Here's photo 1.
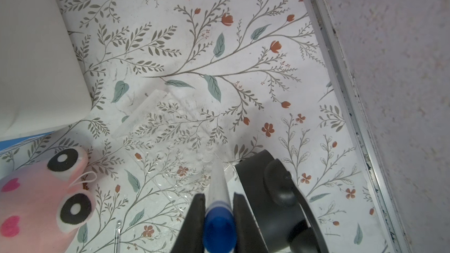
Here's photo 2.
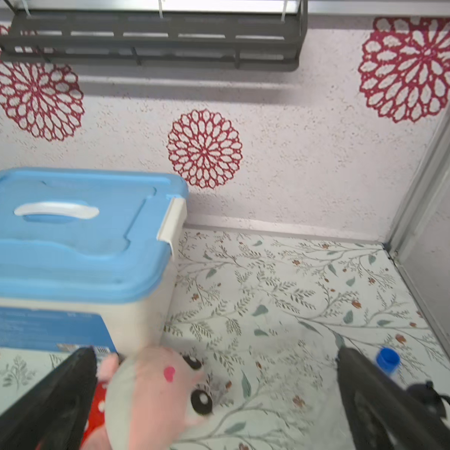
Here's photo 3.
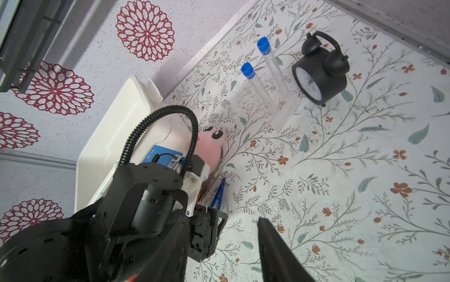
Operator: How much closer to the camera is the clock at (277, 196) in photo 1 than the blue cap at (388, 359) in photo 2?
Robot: 6.0 cm
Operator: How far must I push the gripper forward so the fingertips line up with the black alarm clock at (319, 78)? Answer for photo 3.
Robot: roughly 19.4 cm
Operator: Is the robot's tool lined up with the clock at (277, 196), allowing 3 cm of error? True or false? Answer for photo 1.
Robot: false
